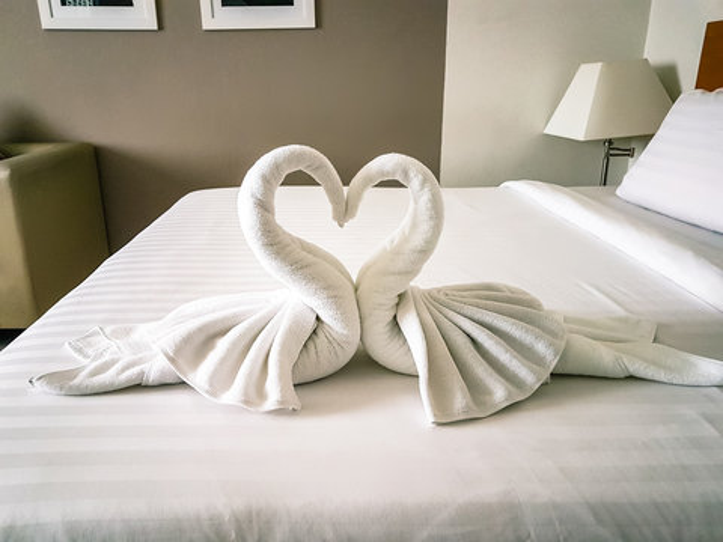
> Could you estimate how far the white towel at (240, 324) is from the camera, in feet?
Approximately 3.4 feet
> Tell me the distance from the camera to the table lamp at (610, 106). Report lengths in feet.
Approximately 6.5 feet
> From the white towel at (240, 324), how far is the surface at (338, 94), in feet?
Approximately 4.4 feet
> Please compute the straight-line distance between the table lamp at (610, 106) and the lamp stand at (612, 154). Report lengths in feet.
Approximately 0.7 feet
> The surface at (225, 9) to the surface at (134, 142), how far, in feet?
Approximately 1.6 feet
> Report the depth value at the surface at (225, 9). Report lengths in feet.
Approximately 6.9 feet
